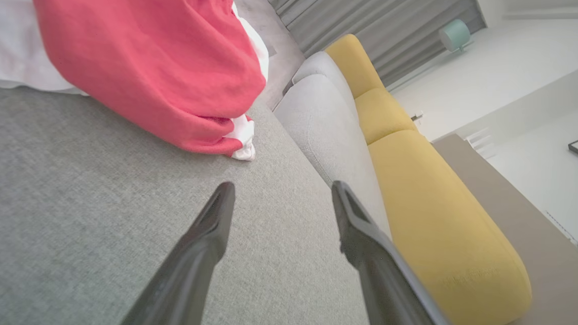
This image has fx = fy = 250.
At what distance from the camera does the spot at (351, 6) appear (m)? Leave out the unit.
3.233
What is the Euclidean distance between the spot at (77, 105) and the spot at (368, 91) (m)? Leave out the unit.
2.862
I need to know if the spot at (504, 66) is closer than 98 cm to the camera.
No.
